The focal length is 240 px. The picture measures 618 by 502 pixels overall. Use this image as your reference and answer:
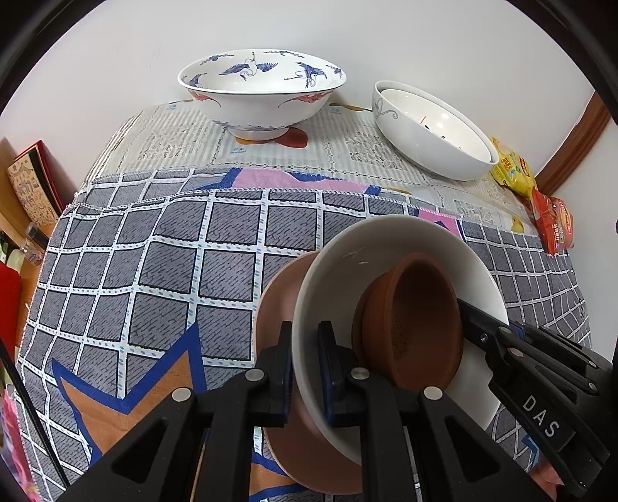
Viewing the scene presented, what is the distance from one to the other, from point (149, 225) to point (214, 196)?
58mm

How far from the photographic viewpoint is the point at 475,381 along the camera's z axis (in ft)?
0.331

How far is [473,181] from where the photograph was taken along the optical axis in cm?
28.7

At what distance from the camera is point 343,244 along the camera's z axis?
103 millimetres

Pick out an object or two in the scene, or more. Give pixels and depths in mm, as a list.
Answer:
- small brown dish (417,317): 121 mm
- blue crane-patterned bowl (263,100): 156 mm
- pink-brown plate (278,294): 119 mm
- white bowl (348,270): 117 mm
- grey checked cloth (155,270): 135 mm

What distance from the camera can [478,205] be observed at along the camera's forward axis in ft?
0.800

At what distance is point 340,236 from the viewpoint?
0.324ft

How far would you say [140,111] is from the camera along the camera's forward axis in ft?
0.823

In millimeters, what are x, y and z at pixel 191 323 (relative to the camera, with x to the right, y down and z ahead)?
(-72, 34, 135)

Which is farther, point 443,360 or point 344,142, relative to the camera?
point 344,142

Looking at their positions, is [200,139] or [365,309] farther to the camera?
[200,139]

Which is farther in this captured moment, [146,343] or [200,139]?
[200,139]

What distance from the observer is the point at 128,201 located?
0.557ft

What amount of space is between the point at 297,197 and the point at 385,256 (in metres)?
0.090

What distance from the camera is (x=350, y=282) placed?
0.120 meters

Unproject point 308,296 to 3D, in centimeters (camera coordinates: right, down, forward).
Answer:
(0.1, 1.0, 8.9)

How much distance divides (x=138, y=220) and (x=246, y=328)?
0.128 m

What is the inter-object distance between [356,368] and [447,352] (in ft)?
0.218
